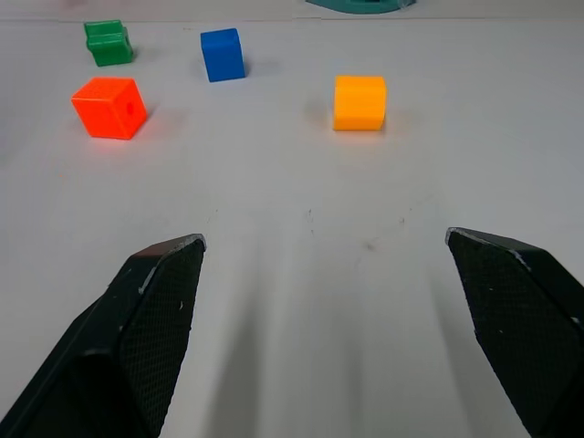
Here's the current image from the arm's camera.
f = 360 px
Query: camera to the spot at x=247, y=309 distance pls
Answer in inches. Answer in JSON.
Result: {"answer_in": 5.6}
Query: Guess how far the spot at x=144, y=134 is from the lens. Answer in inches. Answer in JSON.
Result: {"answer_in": 9.2}
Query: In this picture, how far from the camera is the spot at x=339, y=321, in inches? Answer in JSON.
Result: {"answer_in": 5.4}
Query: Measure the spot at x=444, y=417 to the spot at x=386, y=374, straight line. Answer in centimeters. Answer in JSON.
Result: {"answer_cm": 2.1}
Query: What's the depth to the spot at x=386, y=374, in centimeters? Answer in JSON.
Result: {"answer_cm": 12.2}
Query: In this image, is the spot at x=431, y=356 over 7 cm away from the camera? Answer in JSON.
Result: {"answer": true}
